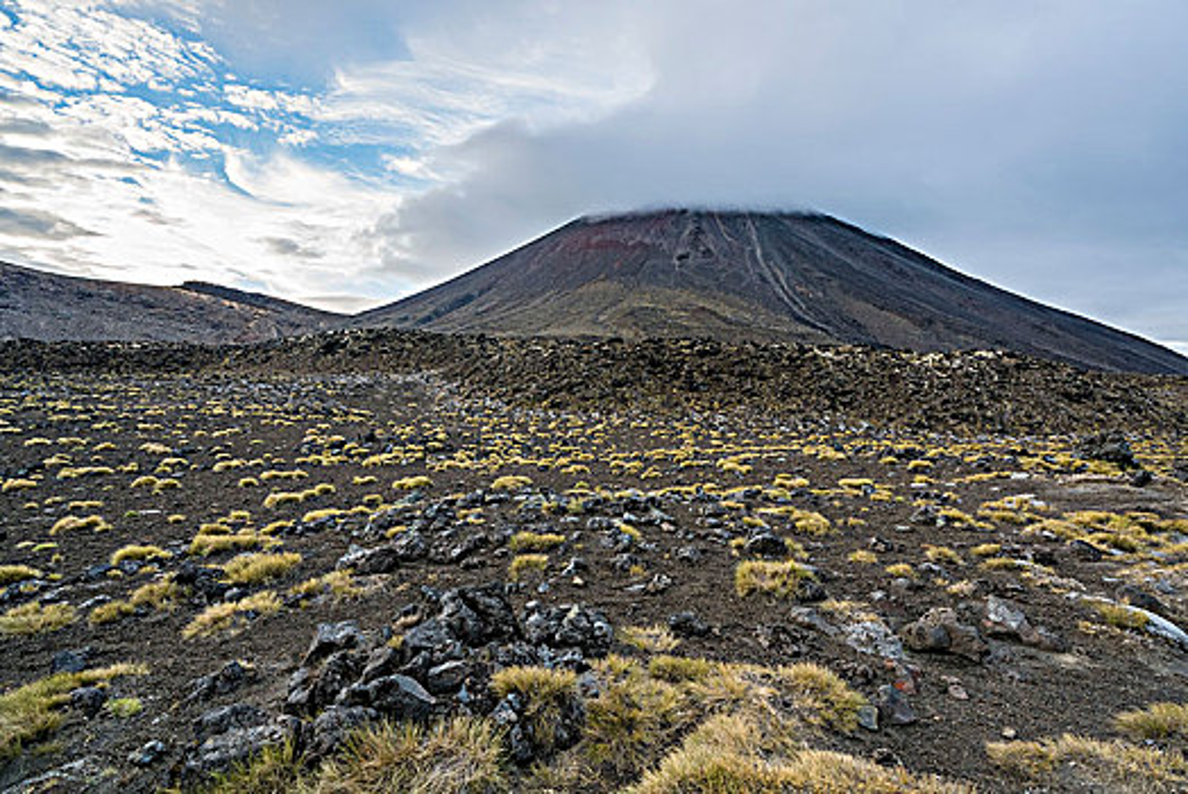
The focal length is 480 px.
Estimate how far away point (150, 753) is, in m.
4.148
